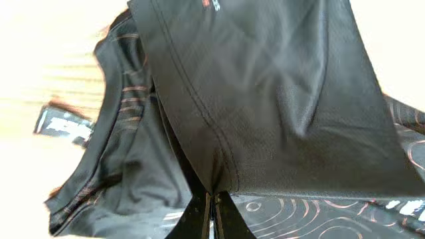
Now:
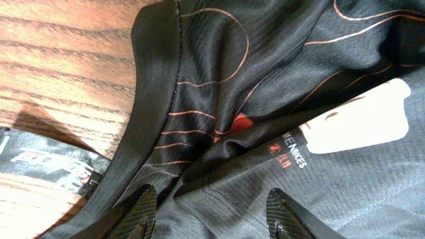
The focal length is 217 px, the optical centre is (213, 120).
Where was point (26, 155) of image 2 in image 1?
[55, 123]
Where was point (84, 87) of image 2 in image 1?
[80, 84]
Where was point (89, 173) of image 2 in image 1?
[89, 132]
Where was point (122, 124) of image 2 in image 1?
[102, 101]
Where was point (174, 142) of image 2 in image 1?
[130, 107]
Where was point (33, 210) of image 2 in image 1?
[60, 163]
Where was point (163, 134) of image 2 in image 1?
[122, 103]
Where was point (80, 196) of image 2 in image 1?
[84, 151]
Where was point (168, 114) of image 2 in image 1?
[123, 91]
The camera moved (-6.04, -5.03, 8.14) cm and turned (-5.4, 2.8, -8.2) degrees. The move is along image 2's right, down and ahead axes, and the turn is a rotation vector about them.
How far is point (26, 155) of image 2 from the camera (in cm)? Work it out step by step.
Match in image 1: (55, 123)
Lens distortion: small
With the camera's turn undone = (55, 123) rotated by (5.4, -2.8, 8.2) degrees = (40, 78)
Parallax in y = 78 - 155 = -77 px
Pixels from centre = 78 - 120 = -42 px
Depth = (focal length × move down - pixels from centre × move ahead) / parallax = (217 × (-5.03) - (-42) × 8.14) / (-77) = (-1091.51 - (-341.88)) / (-77) = -749.63 / (-77) = 9.7 cm
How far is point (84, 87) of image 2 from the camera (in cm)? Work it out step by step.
Match in image 1: (80, 84)
Lens distortion: small
With the camera's turn undone = (80, 84) rotated by (5.4, -2.8, 8.2) degrees = (70, 40)
Parallax in y = 40 - 87 = -47 px
Pixels from centre = 40 - 120 = -80 px
Depth = (focal length × move down - pixels from centre × move ahead) / parallax = (217 × (-5.03) - (-80) × 8.14) / (-47) = (-1091.51 - (-651.2)) / (-47) = -440.31 / (-47) = 9.4 cm
